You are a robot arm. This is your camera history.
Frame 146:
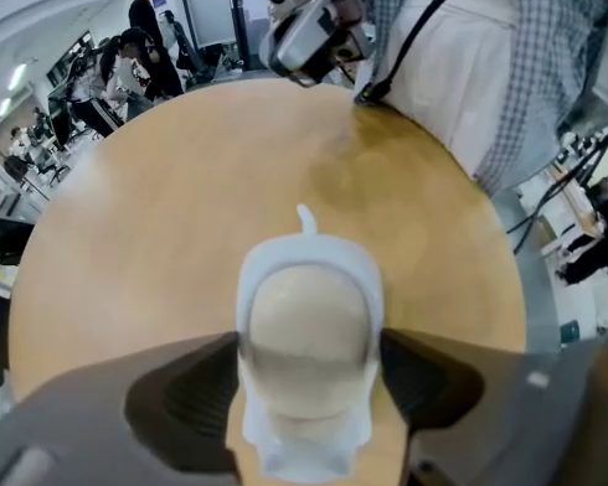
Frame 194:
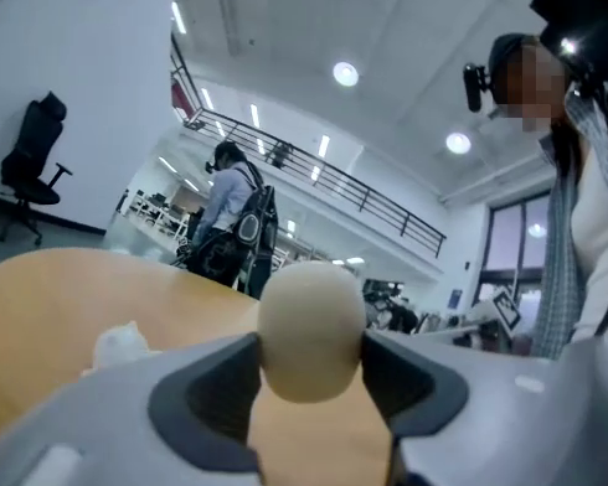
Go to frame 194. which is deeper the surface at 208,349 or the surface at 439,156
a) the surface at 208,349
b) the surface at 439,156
b)
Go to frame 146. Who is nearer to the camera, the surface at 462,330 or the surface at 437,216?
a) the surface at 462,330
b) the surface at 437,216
a)
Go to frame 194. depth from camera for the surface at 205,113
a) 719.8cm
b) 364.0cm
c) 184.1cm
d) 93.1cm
b)
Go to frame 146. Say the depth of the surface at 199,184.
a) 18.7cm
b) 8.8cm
a)
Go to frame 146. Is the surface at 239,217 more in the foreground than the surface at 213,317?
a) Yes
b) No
b)
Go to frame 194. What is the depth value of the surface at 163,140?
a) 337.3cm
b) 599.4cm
a)
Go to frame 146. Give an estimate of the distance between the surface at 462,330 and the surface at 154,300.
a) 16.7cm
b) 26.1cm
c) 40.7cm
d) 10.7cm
b)
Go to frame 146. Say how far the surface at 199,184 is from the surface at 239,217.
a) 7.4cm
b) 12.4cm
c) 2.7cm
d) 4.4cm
a)
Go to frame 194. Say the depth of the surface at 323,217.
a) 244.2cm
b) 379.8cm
b)
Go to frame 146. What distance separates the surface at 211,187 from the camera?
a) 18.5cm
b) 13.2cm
a)
